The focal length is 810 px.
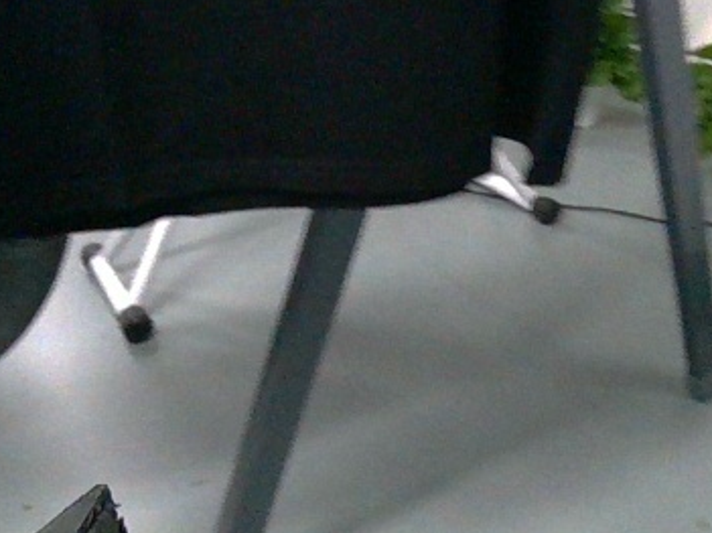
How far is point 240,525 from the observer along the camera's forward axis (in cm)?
67.3

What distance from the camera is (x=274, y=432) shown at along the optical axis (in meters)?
0.631

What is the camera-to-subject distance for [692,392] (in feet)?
3.411

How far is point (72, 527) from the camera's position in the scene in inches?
3.41

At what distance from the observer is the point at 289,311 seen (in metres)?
0.586

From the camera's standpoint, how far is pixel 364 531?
0.831m
